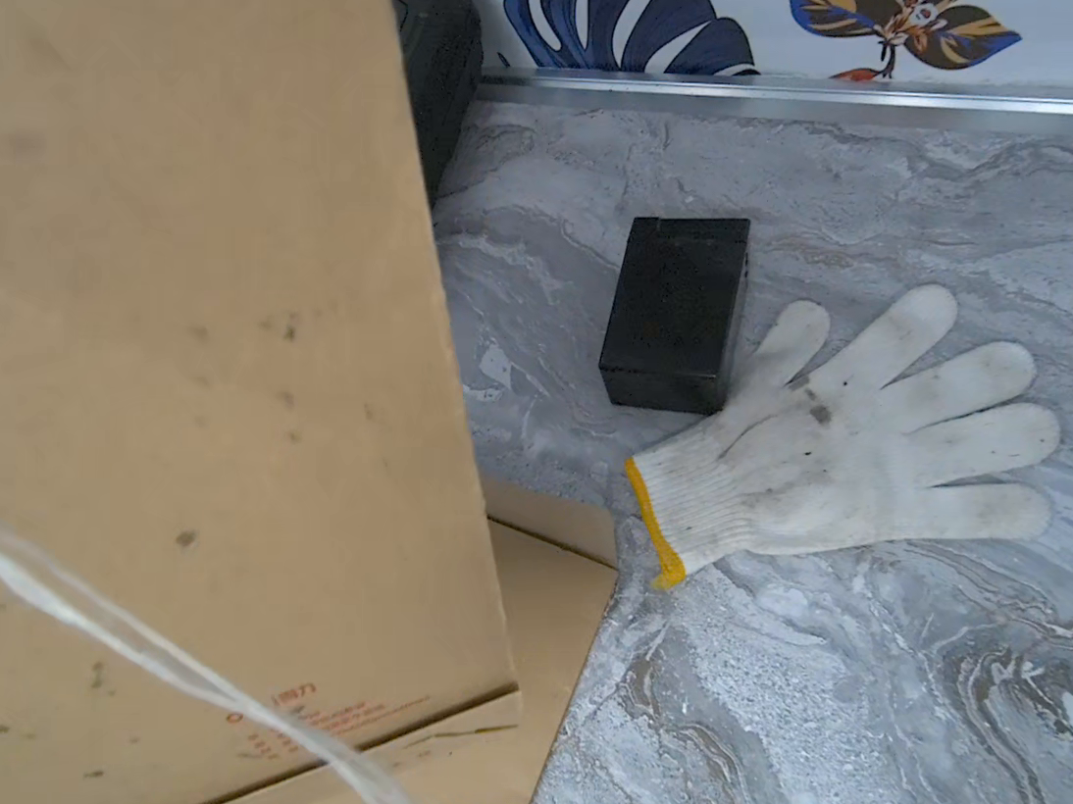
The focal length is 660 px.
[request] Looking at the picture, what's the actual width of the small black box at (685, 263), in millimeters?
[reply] approx. 72 mm
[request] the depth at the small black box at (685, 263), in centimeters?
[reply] approx. 39.1 cm
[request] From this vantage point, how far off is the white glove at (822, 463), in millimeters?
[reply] approx. 364 mm
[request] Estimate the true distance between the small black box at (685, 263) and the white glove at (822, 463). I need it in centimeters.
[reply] approx. 13.4 cm
